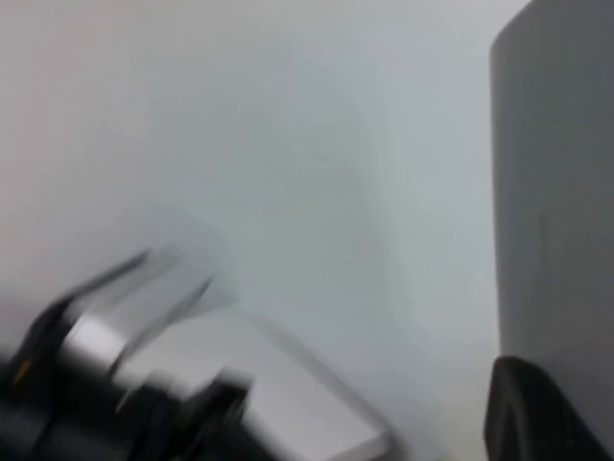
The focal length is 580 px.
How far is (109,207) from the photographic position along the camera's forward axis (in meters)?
0.594

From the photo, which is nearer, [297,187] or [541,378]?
[541,378]

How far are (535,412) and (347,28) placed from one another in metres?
0.414

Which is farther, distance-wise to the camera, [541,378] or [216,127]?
[216,127]

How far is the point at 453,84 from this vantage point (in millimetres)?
448

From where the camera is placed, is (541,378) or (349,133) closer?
(541,378)

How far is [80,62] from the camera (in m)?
0.542

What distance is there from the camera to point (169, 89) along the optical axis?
524 millimetres

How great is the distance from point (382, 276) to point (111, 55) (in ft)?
1.039

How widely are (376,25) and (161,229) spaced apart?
285 mm

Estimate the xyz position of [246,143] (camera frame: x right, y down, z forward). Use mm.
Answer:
(-48, -84, 519)

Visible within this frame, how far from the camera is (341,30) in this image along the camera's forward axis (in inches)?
18.08

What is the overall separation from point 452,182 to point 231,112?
0.199 m

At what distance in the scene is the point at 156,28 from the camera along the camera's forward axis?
508 millimetres

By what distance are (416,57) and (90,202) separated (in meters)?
0.355

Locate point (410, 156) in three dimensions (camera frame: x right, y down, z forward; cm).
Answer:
(9.1, -6.7, 47.8)

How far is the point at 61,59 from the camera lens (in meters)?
0.547

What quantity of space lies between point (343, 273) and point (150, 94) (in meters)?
0.241

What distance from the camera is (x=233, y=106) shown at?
0.510 metres

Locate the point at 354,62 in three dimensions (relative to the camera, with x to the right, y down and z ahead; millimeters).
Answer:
(44, -139, 464)

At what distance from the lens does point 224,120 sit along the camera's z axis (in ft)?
1.697
